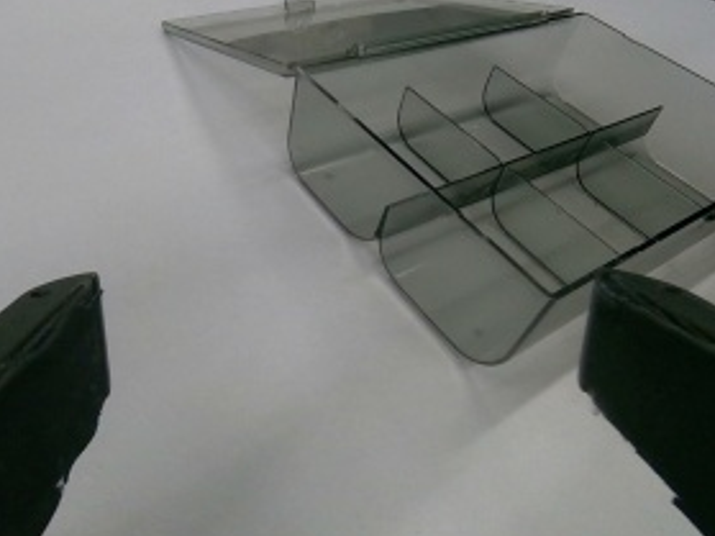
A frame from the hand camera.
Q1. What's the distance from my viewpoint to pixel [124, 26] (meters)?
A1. Pixel [124, 26] sits about 0.282 m away.

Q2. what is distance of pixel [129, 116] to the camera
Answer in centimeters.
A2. About 23.3 cm.

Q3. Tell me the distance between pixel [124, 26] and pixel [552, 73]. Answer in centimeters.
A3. Close to 23.5 cm.

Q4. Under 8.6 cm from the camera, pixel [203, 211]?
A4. no

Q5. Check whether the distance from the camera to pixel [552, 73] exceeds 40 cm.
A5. no

